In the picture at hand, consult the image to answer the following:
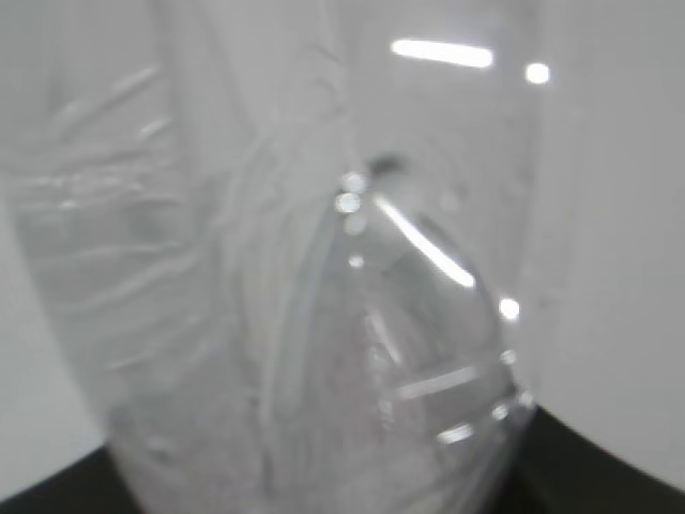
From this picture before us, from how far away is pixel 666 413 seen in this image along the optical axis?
1.019ft

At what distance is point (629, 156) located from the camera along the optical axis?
347 millimetres

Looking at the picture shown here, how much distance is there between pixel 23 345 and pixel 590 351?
0.355 metres

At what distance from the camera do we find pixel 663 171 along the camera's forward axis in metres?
0.337

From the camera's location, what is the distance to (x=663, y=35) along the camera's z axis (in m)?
0.355

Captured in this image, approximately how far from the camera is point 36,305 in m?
0.341

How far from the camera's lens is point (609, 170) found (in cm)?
35.3

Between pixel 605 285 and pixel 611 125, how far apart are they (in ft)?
0.360

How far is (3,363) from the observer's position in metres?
0.315

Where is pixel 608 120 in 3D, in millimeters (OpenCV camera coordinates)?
(180, -80, 362)

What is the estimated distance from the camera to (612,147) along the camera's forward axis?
14.02 inches

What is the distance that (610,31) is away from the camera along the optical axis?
1.225ft

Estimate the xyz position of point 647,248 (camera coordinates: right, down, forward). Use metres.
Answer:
(0.189, 0.007, 0.331)

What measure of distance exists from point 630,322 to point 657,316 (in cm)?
1.6

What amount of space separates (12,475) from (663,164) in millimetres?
445

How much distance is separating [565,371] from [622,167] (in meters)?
0.138

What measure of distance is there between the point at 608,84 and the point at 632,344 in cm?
17.7

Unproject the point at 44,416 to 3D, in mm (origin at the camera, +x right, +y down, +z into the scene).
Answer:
(-197, 117, 346)
